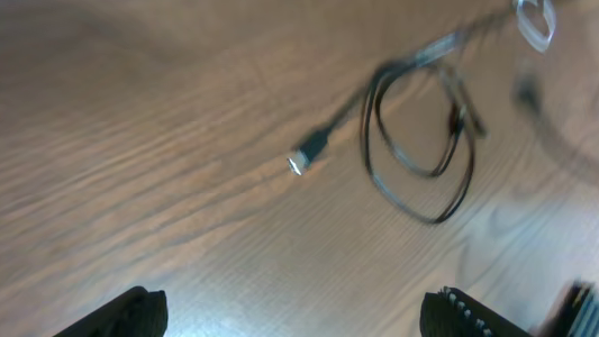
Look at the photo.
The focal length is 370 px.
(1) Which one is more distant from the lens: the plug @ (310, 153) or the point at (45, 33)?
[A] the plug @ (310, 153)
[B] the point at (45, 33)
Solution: [A] the plug @ (310, 153)
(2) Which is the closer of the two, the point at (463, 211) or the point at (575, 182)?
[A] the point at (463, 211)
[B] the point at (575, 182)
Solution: [A] the point at (463, 211)
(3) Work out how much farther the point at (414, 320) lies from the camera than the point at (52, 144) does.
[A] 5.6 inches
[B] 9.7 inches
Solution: [A] 5.6 inches
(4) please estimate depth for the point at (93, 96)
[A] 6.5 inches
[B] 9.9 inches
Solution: [B] 9.9 inches
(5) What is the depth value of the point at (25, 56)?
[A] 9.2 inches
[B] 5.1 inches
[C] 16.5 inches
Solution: [A] 9.2 inches
